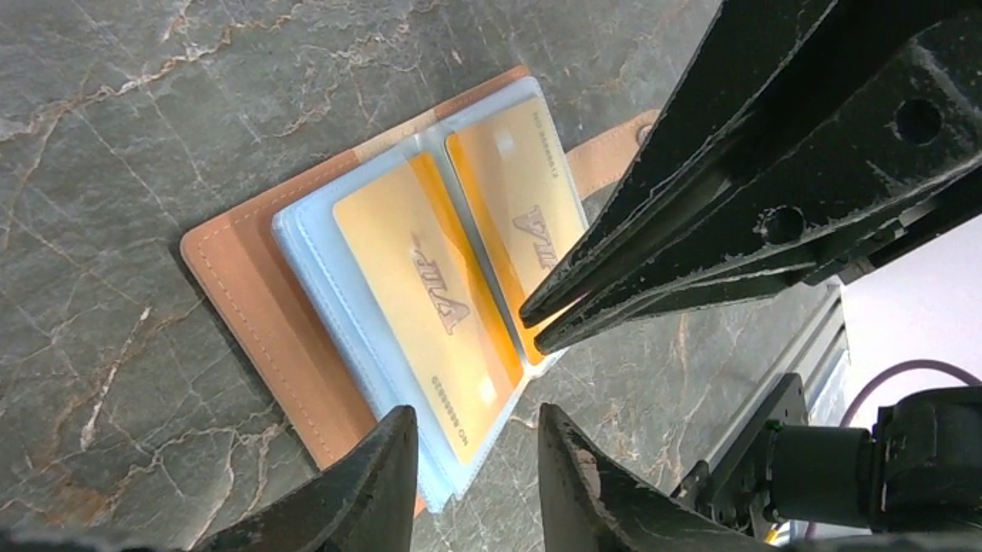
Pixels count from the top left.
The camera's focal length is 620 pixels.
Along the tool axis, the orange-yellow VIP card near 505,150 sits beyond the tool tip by 0.107 m.
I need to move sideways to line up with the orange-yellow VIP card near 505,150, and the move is 0.010 m to the right.
